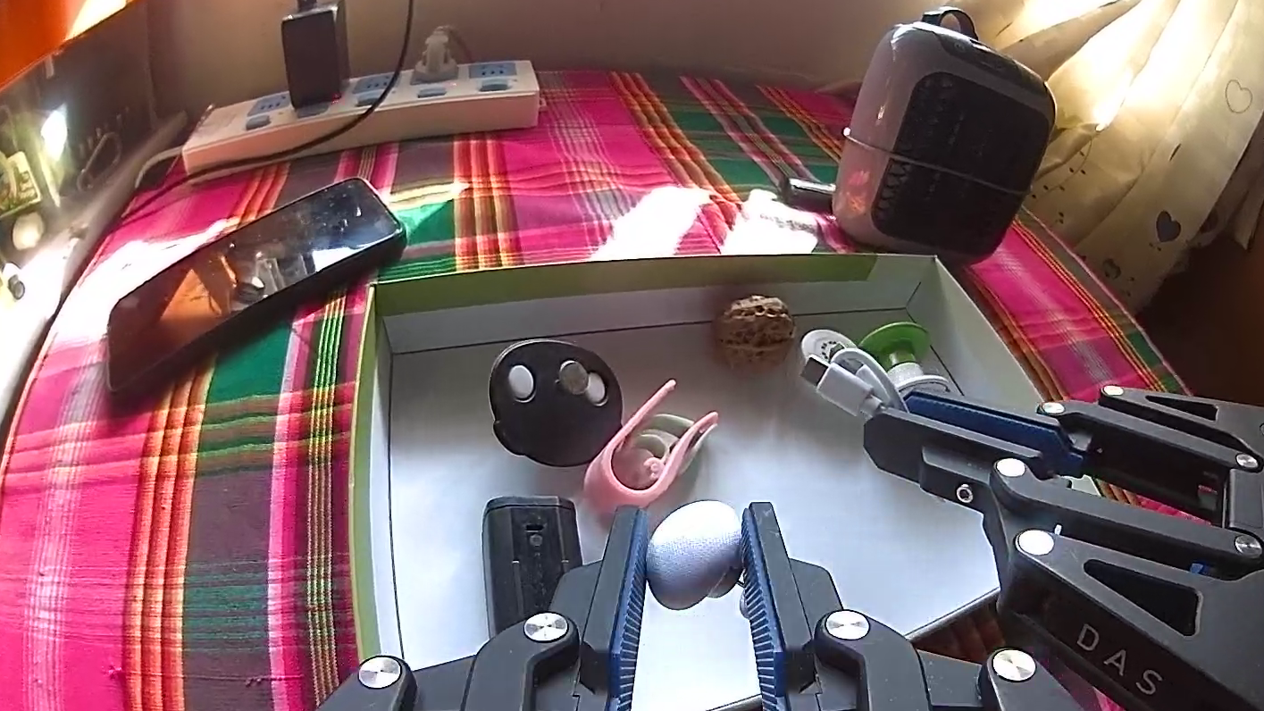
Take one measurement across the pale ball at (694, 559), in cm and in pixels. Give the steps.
Physical span ≈ 2.1 cm
Edge pixels: (686, 504), (701, 601)
Apparent span = √((701 − 686)² + (601 − 504)²) = 98 px
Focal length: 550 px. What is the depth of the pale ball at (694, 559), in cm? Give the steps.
Distance from the camera = focal length × physical span / apparent span = 550 × 2.1 / 98 = 11.8 cm
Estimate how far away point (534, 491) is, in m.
0.165
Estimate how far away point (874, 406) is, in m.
0.157
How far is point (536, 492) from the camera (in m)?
0.165
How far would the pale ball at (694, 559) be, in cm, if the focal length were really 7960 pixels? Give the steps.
Distance from the camera = focal length × physical span / apparent span = 7960 × 2.1 / 98 = 170.6 cm
